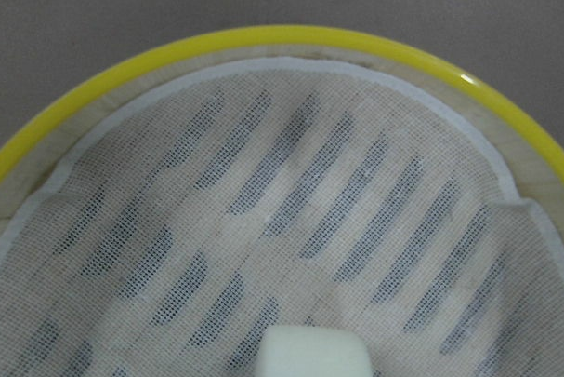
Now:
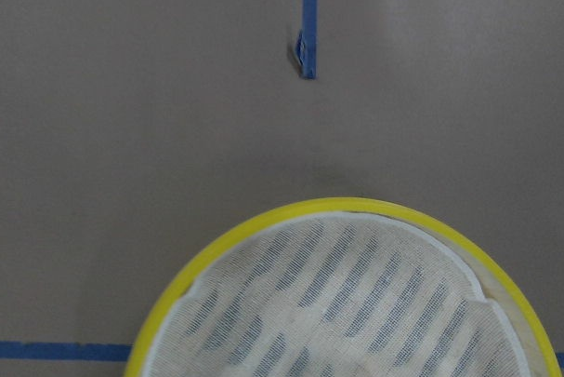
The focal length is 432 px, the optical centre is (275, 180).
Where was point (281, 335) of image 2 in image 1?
[199, 254]
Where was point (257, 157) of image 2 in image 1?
[181, 4]
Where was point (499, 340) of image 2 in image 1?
[538, 263]
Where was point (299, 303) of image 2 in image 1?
[229, 208]
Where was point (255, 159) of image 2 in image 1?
[178, 7]
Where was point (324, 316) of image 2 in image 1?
[268, 228]
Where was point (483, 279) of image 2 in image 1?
[518, 166]
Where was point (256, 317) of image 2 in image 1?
[163, 228]
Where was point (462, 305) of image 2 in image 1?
[481, 213]
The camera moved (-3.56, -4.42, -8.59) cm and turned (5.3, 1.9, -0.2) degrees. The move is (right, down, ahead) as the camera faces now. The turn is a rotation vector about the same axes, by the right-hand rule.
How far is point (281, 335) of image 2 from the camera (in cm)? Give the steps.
In image 1: (199, 254)
Lens distortion: small
With the camera's turn undone = (199, 254) rotated by (-5.3, -1.9, 0.2) degrees = (182, 296)
Shift in x = 182 − 281 = -99 px
Pixels from centre = 182 − 275 = -93 px
Depth = (focal length × move right − pixels from centre × move ahead) ÷ shift = (432 × (-3.56) − (-93) × (-8.59)) ÷ (-99) = (-1537.92 − 798.87) ÷ (-99) = -2336.79 ÷ (-99) = 23.6 cm
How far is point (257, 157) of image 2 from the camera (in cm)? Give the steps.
In image 1: (181, 4)
Lens distortion: small
With the camera's turn undone = (181, 4) rotated by (-5.3, -1.9, 0.2) degrees = (170, 48)
Shift in y = 48 − 157 = -109 px
Pixels from centre = 48 − 180 = -132 px
Depth = (focal length × move down − pixels from centre × move ahead) ÷ shift = (432 × (-4.42) − (-132) × (-8.59)) ÷ (-109) = (-1909.44 − 1133.88) ÷ (-109) = -3043.32 ÷ (-109) = 27.9 cm
